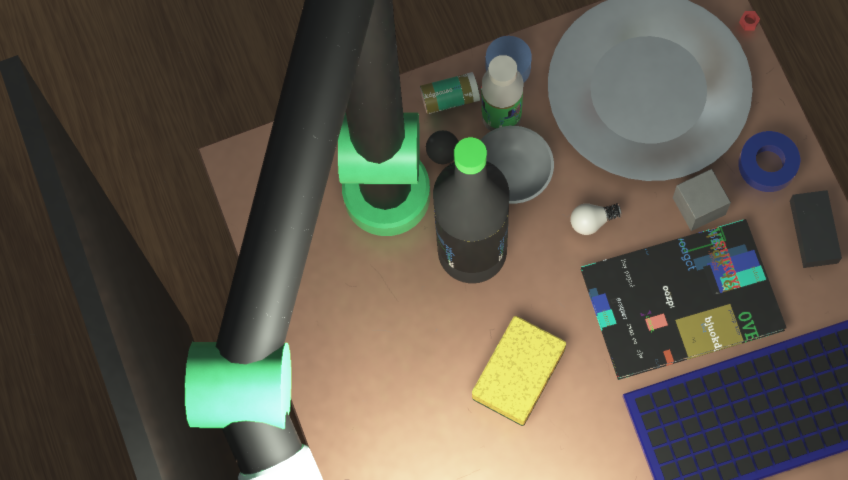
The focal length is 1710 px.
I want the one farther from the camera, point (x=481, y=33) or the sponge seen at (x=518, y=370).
Point (x=481, y=33).
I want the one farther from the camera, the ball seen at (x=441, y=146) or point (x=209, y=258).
Point (x=209, y=258).
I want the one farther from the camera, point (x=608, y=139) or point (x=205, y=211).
Point (x=205, y=211).
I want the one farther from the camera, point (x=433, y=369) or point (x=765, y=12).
Point (x=765, y=12).
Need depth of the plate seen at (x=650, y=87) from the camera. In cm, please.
192 centimeters.
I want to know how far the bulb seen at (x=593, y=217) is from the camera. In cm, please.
185 centimeters.
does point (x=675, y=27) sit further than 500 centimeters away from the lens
Nope.
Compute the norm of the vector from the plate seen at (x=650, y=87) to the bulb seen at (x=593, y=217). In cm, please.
18 centimeters.
